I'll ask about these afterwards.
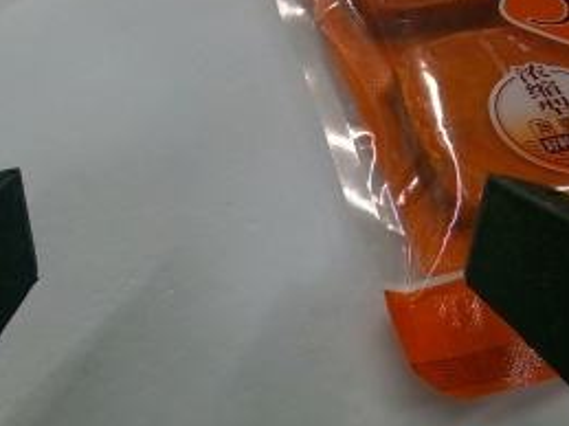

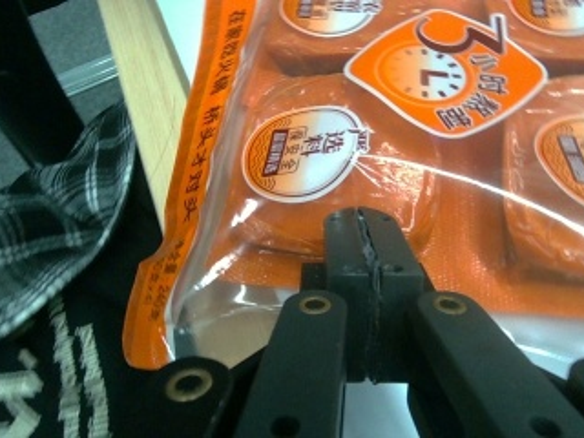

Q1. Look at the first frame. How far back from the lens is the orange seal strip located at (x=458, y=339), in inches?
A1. 4.5 inches.

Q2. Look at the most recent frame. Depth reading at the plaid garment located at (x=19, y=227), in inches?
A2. 8.5 inches.

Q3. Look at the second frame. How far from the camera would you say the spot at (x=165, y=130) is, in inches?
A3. 6.8 inches.

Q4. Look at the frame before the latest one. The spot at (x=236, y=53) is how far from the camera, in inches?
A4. 6.9 inches.

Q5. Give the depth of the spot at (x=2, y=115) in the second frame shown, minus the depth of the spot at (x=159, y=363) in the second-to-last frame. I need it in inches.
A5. 11.2 inches.

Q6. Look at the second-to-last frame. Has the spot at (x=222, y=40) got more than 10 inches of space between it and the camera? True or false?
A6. False.

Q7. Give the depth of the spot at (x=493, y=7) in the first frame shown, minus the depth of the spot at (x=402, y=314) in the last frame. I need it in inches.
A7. 3.1 inches.

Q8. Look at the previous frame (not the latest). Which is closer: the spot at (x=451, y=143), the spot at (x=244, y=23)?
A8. The spot at (x=451, y=143).

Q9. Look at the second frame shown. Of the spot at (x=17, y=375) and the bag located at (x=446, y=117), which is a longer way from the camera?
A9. The spot at (x=17, y=375).

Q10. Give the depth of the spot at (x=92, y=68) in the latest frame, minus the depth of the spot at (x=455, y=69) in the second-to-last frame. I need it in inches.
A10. 45.1 inches.

